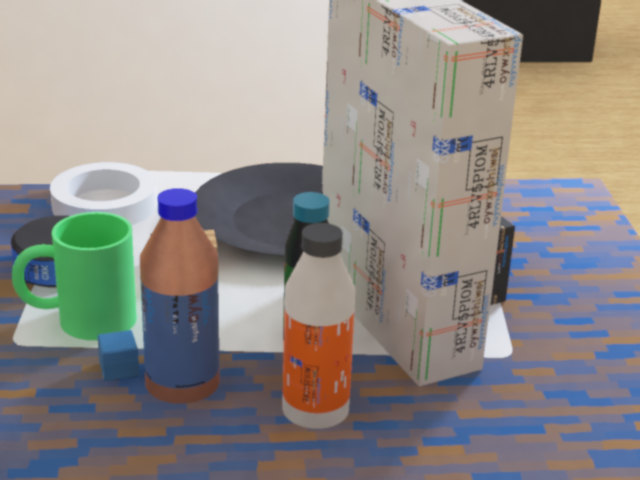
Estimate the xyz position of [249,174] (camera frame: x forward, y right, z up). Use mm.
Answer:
(1283, -77, 71)

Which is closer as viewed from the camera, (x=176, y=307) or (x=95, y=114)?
(x=176, y=307)

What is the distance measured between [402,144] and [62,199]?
1.405 ft

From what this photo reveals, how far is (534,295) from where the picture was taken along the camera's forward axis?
43.79 inches

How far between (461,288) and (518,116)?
9.185ft

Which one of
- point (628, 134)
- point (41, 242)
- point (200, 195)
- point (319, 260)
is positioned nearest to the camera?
point (319, 260)

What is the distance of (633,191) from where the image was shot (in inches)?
127.28

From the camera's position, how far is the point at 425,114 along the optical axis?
0.883 meters

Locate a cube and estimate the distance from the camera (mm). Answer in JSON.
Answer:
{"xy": [118, 355], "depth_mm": 962}

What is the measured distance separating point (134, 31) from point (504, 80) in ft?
5.625

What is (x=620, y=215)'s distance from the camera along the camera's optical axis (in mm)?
1262

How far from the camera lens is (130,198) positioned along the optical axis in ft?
3.957

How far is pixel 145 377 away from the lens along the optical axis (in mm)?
962

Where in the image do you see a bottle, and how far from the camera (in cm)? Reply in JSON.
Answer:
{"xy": [318, 332], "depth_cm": 88.2}

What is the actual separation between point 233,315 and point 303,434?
0.180m

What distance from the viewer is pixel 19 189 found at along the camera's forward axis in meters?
1.269

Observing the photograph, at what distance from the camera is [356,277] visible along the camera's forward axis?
3.440 ft

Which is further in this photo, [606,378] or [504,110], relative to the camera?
[606,378]

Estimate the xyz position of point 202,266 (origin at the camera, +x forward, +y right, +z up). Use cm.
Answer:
(89.8, -8.9, -2.0)
